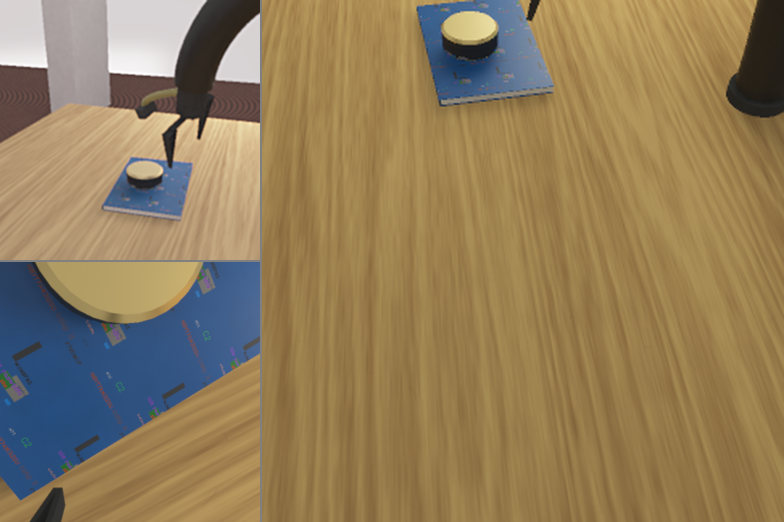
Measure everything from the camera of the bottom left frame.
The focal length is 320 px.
1. Tell me the distance from the camera to the can @ x=117, y=264. Reply in plain English.
In camera coordinates, the can @ x=117, y=264 has a depth of 141 mm.
2. According to the camera on the gripper, do we move up or down to point at the can @ x=117, y=264? Reply in plain English.
In the gripper's camera frame, the direction toward the can @ x=117, y=264 is up.
3. How far to the left or right of where the gripper is pointing is the can @ x=117, y=264? Reply in plain English.
The lateral move that lines the hand up with the can @ x=117, y=264 is 36 mm to the left.
